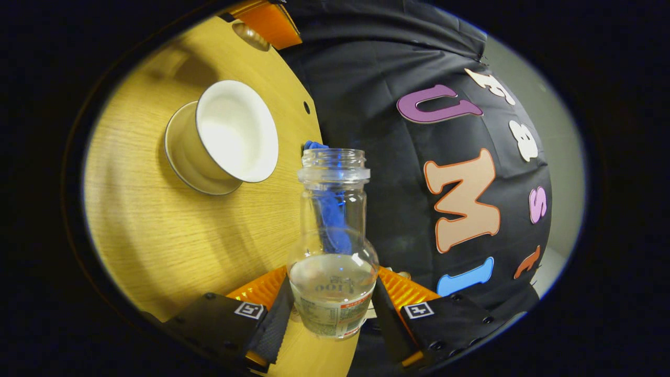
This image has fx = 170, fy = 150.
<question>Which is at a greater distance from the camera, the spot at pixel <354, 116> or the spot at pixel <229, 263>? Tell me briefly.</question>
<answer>Probably the spot at pixel <354, 116>.</answer>
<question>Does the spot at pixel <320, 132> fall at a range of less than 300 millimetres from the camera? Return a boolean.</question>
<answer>false</answer>
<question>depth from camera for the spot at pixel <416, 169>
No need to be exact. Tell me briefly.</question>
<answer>I'd estimate 545 millimetres.</answer>
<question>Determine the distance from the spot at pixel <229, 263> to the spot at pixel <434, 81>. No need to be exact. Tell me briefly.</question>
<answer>They're about 1031 millimetres apart.</answer>
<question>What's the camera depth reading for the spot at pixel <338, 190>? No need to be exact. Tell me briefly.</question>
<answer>Its depth is about 85 millimetres.</answer>
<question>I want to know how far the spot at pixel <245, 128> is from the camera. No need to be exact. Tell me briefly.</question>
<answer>Maybe 119 millimetres.</answer>
